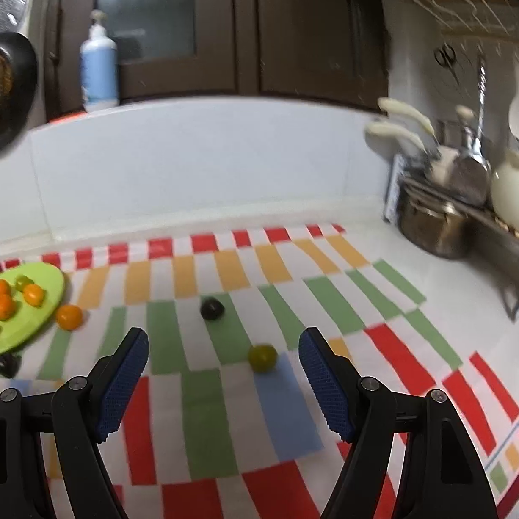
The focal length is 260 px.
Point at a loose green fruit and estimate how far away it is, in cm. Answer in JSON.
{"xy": [263, 358], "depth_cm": 22.3}
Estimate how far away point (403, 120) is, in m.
0.430
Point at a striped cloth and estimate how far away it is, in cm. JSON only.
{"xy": [202, 413], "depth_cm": 19.5}
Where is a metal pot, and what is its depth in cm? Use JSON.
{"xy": [431, 227], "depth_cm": 38.7}
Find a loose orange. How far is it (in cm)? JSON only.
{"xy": [69, 316], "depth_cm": 26.6}
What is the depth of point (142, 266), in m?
0.394
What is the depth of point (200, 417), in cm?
19.2
